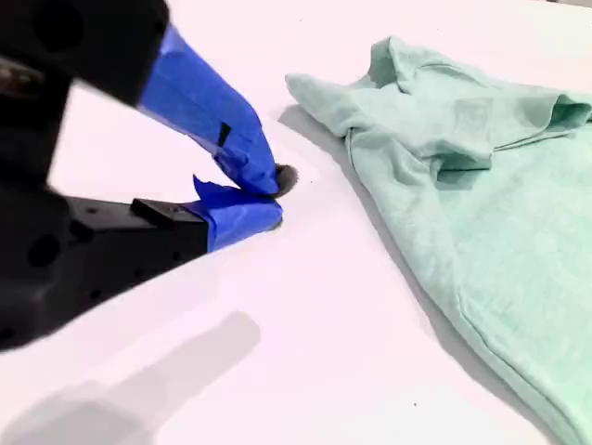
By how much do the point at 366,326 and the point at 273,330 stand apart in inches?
1.45

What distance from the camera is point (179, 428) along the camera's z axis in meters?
0.132

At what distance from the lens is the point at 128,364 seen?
5.87 inches

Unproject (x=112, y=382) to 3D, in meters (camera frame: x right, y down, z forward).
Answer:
(-0.062, 0.060, 0.145)

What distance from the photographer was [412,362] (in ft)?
0.479

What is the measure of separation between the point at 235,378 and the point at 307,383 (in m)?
0.025

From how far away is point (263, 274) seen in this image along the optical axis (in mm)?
178

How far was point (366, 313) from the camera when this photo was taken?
16.2 cm

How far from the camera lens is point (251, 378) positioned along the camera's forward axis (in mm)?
143

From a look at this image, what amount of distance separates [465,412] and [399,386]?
0.022m

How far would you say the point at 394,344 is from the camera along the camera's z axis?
0.152 m

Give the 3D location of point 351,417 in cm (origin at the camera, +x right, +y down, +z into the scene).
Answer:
(1.8, 7.0, 13.4)

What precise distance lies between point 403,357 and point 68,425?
0.112m

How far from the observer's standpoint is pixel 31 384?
14.6cm

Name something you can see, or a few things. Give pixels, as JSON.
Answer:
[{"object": "shirt", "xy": [463, 176]}]
